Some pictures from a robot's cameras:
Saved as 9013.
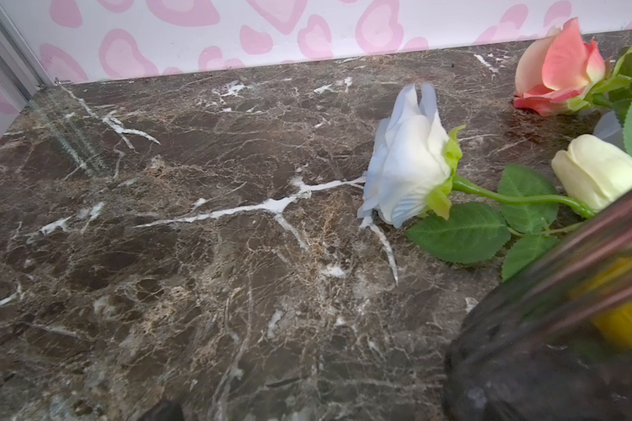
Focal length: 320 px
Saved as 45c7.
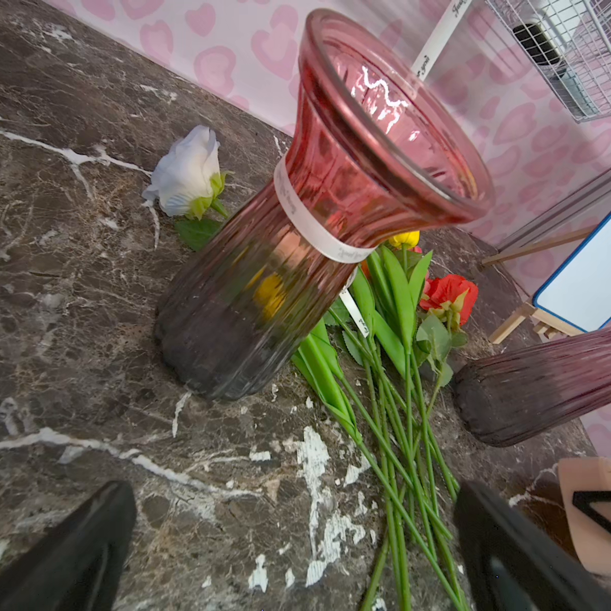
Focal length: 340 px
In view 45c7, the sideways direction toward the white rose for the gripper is left.
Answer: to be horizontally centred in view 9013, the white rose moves left.
